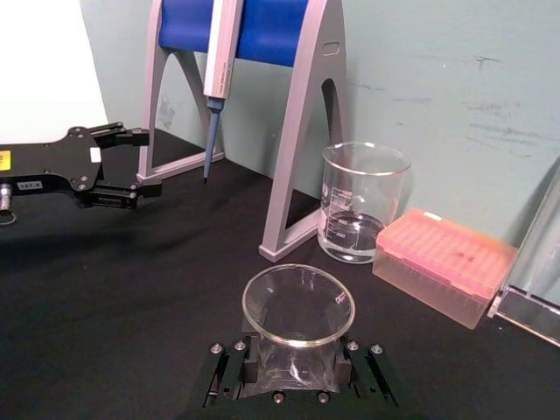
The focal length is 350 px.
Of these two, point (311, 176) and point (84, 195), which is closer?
point (84, 195)

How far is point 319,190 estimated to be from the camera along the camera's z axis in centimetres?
52.6

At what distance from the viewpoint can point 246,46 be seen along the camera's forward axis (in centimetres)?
38.0

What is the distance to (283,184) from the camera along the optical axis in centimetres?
36.9

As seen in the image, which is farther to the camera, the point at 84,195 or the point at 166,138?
the point at 166,138

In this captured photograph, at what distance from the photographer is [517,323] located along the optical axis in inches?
12.86

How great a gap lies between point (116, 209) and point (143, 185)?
19.1 cm

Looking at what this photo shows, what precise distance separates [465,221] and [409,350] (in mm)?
171

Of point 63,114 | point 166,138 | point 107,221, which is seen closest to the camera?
point 107,221

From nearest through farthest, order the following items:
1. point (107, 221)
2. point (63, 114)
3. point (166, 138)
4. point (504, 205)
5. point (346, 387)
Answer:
point (346, 387) → point (504, 205) → point (107, 221) → point (166, 138) → point (63, 114)

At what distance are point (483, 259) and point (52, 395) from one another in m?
0.386

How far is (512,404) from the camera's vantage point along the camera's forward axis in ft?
0.851

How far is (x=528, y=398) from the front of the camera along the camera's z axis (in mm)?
264

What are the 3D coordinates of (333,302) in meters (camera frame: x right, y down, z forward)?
(0.025, 0.042, 0.157)

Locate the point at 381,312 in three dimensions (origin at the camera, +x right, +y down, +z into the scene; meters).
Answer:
(0.101, 0.100, 0.336)

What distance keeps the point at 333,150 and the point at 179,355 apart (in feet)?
0.895

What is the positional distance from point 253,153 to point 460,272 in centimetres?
39.2

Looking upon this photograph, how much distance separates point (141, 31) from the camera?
0.710m

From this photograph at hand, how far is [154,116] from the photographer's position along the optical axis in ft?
1.743

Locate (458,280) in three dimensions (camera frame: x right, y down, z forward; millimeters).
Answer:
(166, 64, 314)

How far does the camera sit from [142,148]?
1.790 ft

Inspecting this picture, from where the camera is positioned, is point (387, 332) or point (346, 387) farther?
point (387, 332)

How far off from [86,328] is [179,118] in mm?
523
